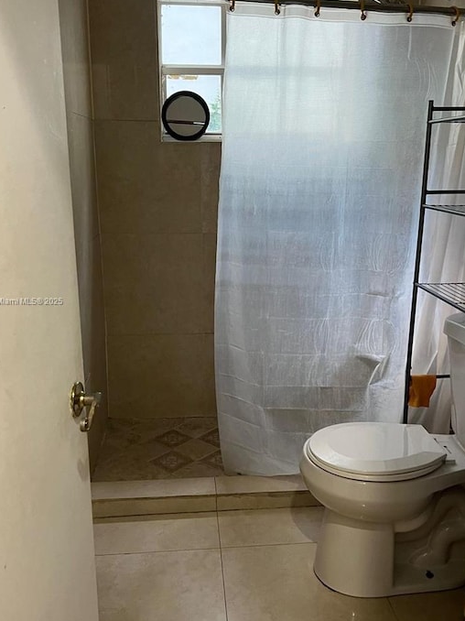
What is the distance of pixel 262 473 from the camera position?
2323mm

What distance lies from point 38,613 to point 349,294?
5.14ft

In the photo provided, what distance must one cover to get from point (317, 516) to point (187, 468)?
23.1 inches

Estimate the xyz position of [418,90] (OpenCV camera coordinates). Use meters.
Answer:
(0.64, -0.75, 2.02)

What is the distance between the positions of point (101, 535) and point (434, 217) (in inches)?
64.1

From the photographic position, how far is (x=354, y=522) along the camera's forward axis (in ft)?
5.94

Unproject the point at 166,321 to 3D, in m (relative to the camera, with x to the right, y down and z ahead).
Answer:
(-0.32, 0.05, 2.83)

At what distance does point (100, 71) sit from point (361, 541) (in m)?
2.08

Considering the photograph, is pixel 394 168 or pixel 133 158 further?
pixel 133 158

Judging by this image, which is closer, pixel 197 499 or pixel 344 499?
pixel 344 499

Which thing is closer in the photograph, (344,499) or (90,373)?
(344,499)

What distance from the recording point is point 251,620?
1.74 metres

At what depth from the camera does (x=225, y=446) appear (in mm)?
2301

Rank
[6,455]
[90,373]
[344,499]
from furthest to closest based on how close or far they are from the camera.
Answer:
[90,373] → [344,499] → [6,455]

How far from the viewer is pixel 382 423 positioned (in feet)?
6.70

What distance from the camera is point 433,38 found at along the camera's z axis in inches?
78.5

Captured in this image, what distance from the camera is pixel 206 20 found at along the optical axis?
8.64 feet

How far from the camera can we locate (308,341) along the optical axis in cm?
222

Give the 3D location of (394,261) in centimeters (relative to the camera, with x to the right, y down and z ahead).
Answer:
(60, -18, 217)

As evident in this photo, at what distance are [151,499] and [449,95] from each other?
1780mm

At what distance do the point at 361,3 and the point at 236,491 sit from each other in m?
1.74

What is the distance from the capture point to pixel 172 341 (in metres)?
2.86

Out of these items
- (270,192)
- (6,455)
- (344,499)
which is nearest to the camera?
(6,455)
